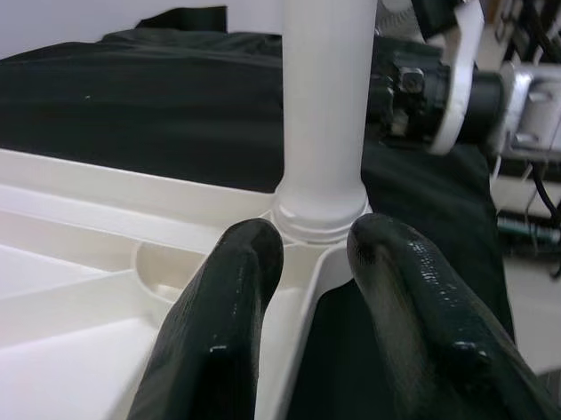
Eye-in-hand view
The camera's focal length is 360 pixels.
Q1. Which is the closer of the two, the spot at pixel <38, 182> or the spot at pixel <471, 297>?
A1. The spot at pixel <38, 182> and the spot at pixel <471, 297> differ in depth, and the closer of them is the spot at pixel <471, 297>.

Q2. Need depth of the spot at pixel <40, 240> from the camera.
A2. The depth of the spot at pixel <40, 240> is 219 mm.

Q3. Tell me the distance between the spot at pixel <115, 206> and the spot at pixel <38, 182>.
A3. The spot at pixel <115, 206> and the spot at pixel <38, 182> are 62 mm apart.

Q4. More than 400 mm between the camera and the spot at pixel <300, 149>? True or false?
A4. false

